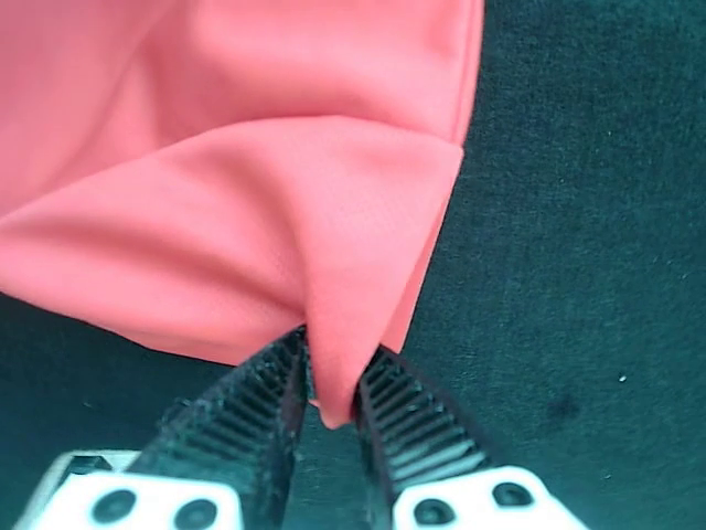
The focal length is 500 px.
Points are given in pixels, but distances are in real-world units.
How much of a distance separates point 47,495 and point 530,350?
9.13 inches

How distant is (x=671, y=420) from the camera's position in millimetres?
229

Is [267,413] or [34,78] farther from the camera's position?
[34,78]

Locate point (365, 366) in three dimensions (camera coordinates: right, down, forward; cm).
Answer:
(0.4, 2.5, 11.7)

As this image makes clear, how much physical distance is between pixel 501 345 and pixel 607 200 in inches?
2.82

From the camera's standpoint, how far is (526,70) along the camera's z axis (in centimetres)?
17.7

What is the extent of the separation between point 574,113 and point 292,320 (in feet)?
0.415

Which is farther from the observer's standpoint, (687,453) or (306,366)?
(687,453)

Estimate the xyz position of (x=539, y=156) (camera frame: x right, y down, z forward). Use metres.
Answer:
(0.072, -0.038, 0.187)

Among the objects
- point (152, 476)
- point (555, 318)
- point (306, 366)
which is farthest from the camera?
point (555, 318)

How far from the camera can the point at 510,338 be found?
0.701ft

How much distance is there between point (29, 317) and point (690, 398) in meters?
0.287

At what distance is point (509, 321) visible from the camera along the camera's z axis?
211mm

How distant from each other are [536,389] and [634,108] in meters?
0.121

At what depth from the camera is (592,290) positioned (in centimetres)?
20.7

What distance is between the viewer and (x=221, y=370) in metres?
0.215

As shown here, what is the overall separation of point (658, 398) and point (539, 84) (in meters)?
0.150

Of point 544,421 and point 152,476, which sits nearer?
point 152,476

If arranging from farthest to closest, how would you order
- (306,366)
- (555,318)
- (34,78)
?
(555,318), (34,78), (306,366)

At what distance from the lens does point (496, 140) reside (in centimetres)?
18.5

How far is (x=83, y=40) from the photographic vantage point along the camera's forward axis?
0.160 metres

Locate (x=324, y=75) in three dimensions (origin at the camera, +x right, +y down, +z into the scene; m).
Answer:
(-0.007, -0.054, 0.147)

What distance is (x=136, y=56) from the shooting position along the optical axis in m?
0.161
